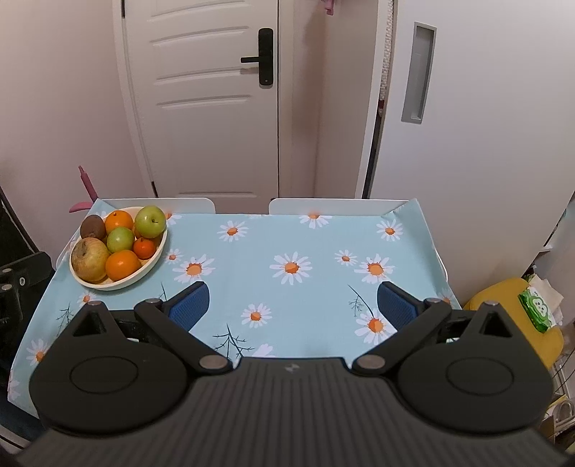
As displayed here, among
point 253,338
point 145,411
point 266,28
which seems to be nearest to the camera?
point 145,411

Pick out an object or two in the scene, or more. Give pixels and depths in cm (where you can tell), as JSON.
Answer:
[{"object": "white door", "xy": [205, 100], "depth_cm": 116.3}, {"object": "brown kiwi", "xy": [92, 226], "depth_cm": 37.1}, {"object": "green tissue pack", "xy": [537, 313]}, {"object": "cream bowl", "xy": [146, 267], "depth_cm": 35.8}, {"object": "daisy tablecloth", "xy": [323, 244], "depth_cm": 45.1}, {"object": "yellowish russet apple", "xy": [89, 259], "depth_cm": 32.4}]

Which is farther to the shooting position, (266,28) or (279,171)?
(279,171)

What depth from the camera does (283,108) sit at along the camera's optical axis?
1.197 metres

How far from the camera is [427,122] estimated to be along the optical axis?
18.00 inches

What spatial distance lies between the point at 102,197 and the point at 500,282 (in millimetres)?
1752

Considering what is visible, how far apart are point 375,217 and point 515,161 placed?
0.436 meters

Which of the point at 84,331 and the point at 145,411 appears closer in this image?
the point at 145,411

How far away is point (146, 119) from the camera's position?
119.7 centimetres

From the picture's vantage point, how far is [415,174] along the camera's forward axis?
53.4 cm

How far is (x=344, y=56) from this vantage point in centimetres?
60.4

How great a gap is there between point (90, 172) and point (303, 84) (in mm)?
1054

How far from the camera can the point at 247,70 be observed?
1.075m

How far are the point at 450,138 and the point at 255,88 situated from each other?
0.943 metres

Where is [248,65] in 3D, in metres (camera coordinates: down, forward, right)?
(-0.714, 1.063, -0.193)

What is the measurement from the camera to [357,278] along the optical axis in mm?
397

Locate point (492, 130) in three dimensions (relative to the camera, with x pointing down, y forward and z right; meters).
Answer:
(-0.206, 0.450, 0.455)

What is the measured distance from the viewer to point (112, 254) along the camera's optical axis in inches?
13.74
